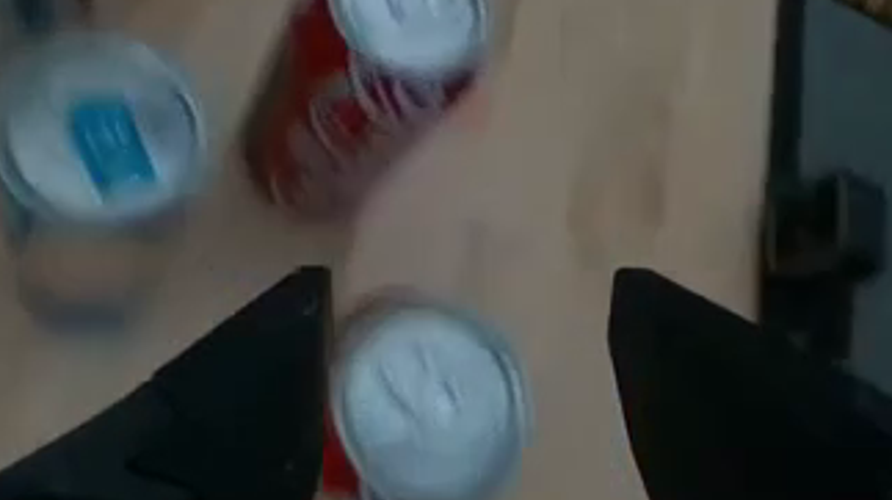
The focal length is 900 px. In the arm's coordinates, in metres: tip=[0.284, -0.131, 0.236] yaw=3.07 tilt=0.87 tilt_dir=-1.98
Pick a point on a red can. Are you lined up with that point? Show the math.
Red can: pixel (423, 410)
Where the gripper would land if lowered straight down: (175, 496)
Gap right in the image ~ 0.043 m
Gap up in the image ~ 0.012 m
Image right, in the arm's axes = (cos(yaw), sin(yaw)) = (cos(3.07), sin(3.07)) = (-0.997, 0.072)
Image up, in the arm's axes = (-sin(yaw), cos(yaw)) = (-0.072, -0.997)
Move = gap right * image right + gap up * image up = 0.043 * (-0.997, 0.072) + 0.012 * (-0.072, -0.997) = (-0.044, -0.009) m
Target = tip + move = (0.284, -0.131) + (-0.044, -0.009) = (0.240, -0.140) m
Length of the move = sqrt((-0.044)**2 + (-0.009)**2) = 0.045 m
Lined up (within 0.02 m)? 0.045 >= 0.02, so no
